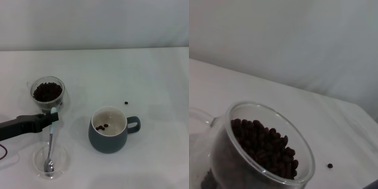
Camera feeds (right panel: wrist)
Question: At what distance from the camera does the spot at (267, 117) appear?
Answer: 247 millimetres

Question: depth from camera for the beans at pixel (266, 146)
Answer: 220 millimetres

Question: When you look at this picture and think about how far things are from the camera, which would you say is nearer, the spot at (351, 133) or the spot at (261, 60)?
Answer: the spot at (261, 60)

